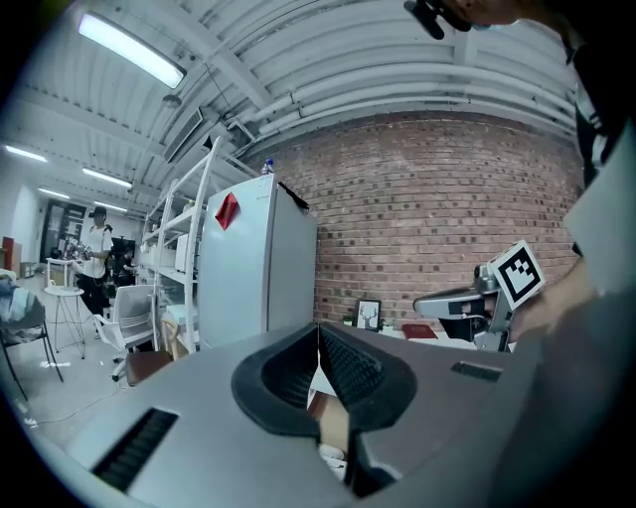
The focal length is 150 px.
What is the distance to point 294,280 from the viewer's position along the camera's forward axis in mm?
776

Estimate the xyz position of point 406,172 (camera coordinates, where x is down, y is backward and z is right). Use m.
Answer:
(-0.584, -0.928, 0.659)

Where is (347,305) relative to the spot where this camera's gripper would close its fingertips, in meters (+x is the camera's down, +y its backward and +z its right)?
(0.315, -0.882, 0.203)

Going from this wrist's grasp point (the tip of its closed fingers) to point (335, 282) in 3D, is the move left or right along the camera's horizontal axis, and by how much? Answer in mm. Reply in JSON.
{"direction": "right", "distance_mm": 124}

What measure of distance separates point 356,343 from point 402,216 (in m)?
1.048

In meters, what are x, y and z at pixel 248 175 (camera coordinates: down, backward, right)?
(-0.676, -1.173, -0.594)

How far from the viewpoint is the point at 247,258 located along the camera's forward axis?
1.883 feet

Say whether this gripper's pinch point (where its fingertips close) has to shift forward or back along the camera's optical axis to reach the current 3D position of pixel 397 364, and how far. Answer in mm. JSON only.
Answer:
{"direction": "back", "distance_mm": 58}

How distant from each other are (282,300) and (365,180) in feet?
3.299

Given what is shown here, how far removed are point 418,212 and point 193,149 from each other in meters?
2.591

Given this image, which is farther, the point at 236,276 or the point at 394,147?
the point at 394,147

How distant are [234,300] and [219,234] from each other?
0.333 m

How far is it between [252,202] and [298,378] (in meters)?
0.653

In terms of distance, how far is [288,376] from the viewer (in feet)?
0.230

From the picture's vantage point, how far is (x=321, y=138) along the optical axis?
1.269 metres

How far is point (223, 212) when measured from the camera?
644mm

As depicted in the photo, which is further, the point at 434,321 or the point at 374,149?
the point at 374,149

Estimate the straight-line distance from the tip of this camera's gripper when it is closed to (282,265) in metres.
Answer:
0.589

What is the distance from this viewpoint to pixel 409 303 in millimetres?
836

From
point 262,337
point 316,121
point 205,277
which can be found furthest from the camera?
point 316,121

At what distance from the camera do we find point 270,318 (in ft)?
1.906

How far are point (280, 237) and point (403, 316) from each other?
2.881 ft

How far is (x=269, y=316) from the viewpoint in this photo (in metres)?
0.578

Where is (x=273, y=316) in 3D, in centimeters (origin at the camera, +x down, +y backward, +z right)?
(27.5, -60.2, -18.3)

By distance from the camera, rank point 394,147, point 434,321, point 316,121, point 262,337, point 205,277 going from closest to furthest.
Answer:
point 262,337 → point 205,277 → point 434,321 → point 394,147 → point 316,121

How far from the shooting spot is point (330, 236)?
1.104 m

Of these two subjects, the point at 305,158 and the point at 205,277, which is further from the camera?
the point at 305,158
